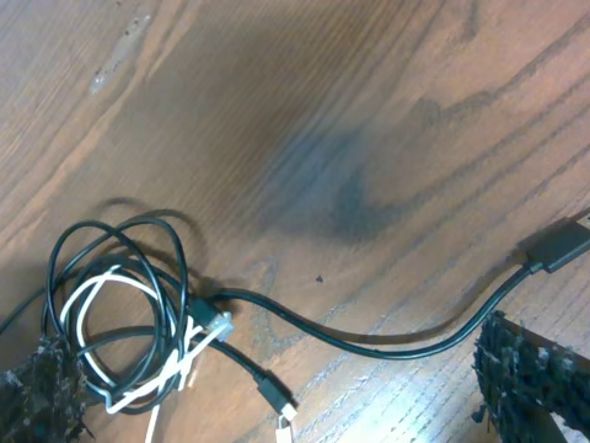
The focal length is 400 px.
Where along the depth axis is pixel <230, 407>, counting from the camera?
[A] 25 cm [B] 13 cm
A
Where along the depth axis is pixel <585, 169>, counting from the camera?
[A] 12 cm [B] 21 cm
B
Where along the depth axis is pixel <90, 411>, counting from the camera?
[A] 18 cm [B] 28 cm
B
